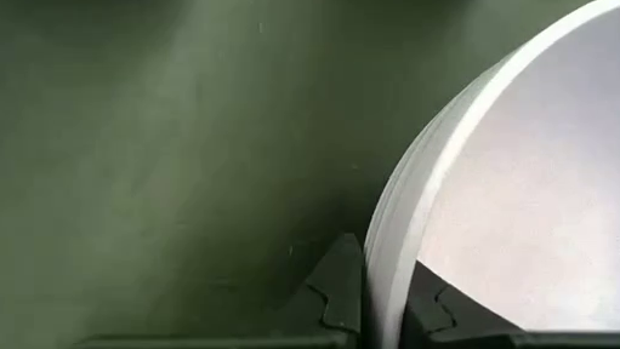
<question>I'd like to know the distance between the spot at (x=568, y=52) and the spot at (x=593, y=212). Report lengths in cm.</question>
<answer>approx 6 cm</answer>
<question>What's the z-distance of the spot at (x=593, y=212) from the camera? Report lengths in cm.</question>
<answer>It's about 13 cm away.</answer>
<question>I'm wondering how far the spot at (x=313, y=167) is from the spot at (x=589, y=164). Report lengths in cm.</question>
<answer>Around 11 cm.</answer>
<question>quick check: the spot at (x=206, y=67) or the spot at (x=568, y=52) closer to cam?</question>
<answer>The spot at (x=568, y=52), by the look of it.</answer>
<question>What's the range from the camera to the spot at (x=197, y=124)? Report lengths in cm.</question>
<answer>Depth: 18 cm.</answer>
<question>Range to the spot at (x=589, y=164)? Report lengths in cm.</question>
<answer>The camera is 13 cm from the spot at (x=589, y=164).</answer>
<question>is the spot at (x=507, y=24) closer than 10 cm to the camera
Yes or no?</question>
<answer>no</answer>
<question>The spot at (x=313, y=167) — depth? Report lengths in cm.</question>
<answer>Its depth is about 19 cm.</answer>
